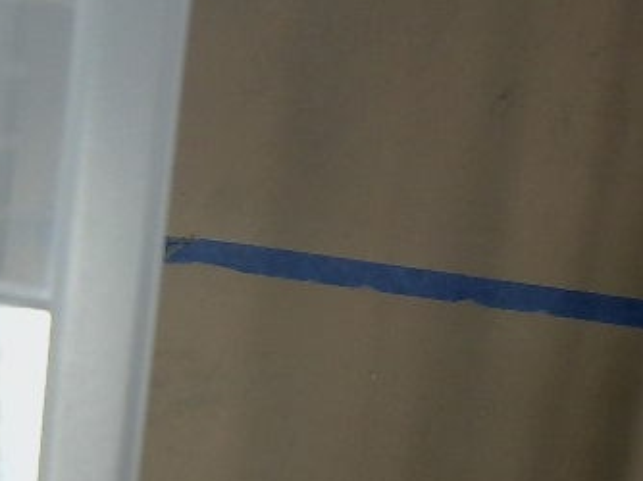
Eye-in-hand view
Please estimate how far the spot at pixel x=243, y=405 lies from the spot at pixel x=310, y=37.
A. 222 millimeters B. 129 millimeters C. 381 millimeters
B. 129 millimeters
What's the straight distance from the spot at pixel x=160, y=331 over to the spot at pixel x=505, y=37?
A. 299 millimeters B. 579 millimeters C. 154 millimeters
C. 154 millimeters
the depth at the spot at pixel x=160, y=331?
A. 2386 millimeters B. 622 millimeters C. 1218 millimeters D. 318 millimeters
D. 318 millimeters
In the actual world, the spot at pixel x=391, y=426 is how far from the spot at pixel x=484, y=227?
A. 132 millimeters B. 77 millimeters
B. 77 millimeters
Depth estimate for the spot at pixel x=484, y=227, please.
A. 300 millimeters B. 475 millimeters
A. 300 millimeters
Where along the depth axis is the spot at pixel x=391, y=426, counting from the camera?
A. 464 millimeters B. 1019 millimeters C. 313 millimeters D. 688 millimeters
C. 313 millimeters
